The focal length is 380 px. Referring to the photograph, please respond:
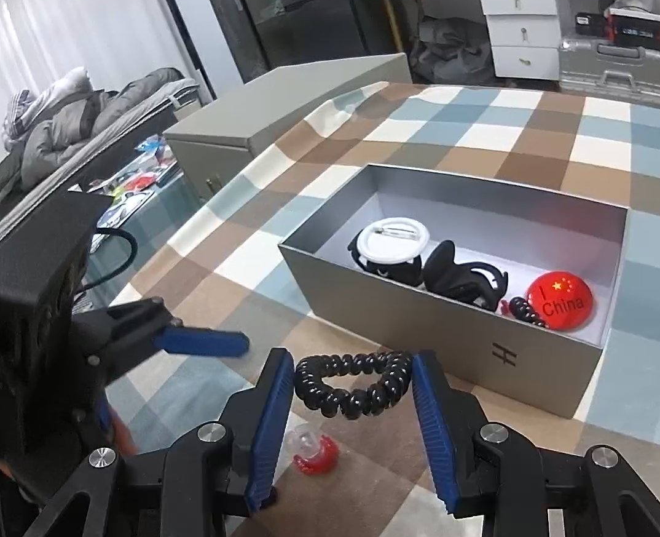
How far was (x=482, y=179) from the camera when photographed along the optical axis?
0.212 metres

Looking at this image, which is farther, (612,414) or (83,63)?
(83,63)

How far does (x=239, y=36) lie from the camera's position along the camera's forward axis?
2.383 m

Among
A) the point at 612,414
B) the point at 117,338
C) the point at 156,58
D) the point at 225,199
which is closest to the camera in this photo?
the point at 612,414

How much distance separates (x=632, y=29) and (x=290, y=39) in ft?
6.541

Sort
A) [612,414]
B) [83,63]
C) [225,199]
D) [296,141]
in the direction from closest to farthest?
[612,414]
[225,199]
[296,141]
[83,63]

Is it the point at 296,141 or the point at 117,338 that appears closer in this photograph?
the point at 117,338

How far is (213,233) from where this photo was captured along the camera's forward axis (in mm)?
407

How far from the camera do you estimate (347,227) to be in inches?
10.63

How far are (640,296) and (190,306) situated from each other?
1.149 feet

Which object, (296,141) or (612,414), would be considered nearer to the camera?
(612,414)

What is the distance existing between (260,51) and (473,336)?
2.799 metres

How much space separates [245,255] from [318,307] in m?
0.126

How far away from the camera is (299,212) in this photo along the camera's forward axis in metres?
0.378

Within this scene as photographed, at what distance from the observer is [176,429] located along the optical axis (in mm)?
226

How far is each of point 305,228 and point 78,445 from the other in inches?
7.09

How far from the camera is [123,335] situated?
0.662 ft

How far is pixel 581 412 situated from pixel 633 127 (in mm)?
362

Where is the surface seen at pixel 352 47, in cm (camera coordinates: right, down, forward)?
(10.7, -121.1, 183.1)

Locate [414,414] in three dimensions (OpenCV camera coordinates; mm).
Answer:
(44, 78, 188)

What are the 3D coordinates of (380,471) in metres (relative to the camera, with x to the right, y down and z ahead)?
(0.024, 0.102, 0.170)

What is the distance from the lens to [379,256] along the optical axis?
21.4cm

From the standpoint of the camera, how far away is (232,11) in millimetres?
2231
